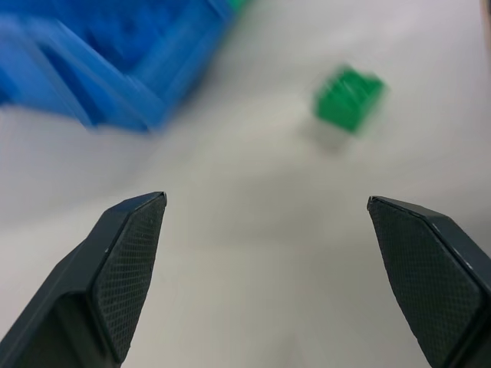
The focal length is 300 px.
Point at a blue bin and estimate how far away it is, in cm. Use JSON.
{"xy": [100, 69], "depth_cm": 17.0}
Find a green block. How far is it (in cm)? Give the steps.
Pixel: (349, 98)
Edge pixels: (328, 123), (364, 72)
Size in the image = √((364 - 328)² + (123 - 72)²) = 62 px
True size ≈ 3.9 cm
Distance from the camera = focal length · true size / size in the image = 300 · 3.9 / 62 = 18.9 cm
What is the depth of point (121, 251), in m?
0.07
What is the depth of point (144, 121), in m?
0.19
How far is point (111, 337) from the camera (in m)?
0.06
